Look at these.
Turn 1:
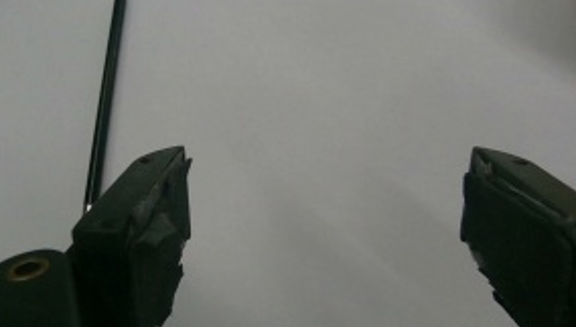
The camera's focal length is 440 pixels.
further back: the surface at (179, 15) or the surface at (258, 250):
The surface at (179, 15)
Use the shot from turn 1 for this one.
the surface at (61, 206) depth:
19.2 centimetres
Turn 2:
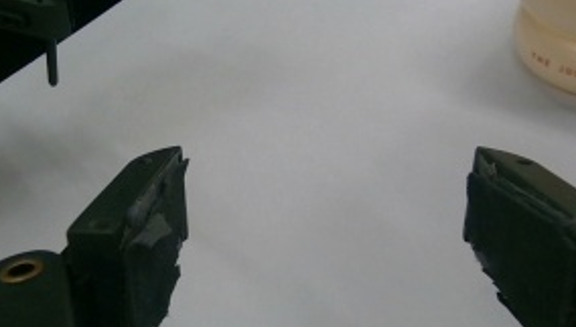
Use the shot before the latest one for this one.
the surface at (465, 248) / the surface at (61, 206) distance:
16.9 centimetres
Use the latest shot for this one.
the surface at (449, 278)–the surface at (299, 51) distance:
20.6 centimetres
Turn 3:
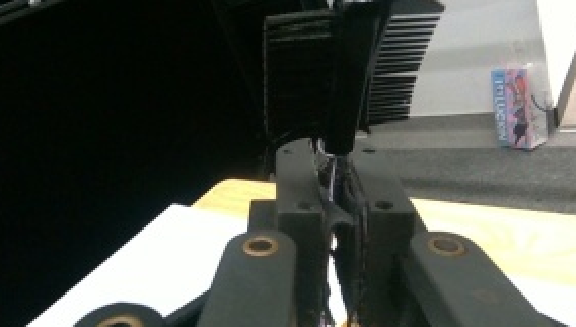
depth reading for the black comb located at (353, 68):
8.2 centimetres
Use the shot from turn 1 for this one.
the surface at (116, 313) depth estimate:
7.0 centimetres
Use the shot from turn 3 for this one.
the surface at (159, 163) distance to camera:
130.6 centimetres
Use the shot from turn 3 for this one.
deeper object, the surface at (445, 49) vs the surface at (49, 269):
The surface at (445, 49)
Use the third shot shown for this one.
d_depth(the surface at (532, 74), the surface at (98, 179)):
19.4 centimetres
